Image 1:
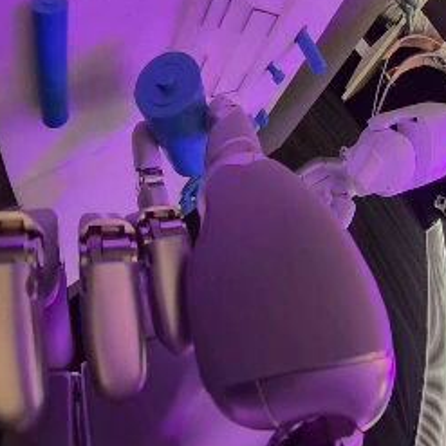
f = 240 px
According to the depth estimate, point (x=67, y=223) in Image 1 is 6.9 inches from the camera.
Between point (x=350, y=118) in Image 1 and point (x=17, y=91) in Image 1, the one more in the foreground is point (x=17, y=91) in Image 1.
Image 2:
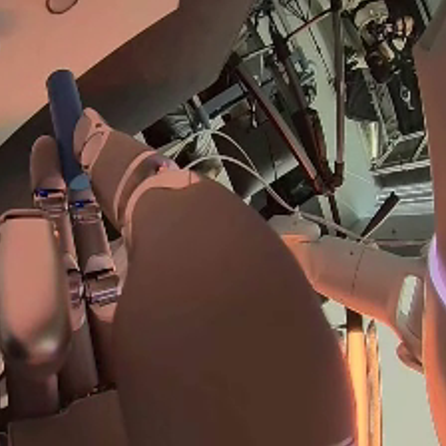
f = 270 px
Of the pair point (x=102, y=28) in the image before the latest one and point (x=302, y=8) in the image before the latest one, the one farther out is point (x=302, y=8) in the image before the latest one.
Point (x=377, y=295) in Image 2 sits 15.5 inches from the camera.
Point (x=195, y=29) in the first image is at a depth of 4.7 inches.
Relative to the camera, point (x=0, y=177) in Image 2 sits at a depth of 10.5 inches.
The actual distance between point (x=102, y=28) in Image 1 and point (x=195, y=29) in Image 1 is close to 2.2 inches.
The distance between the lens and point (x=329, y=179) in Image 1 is 14.6 inches.
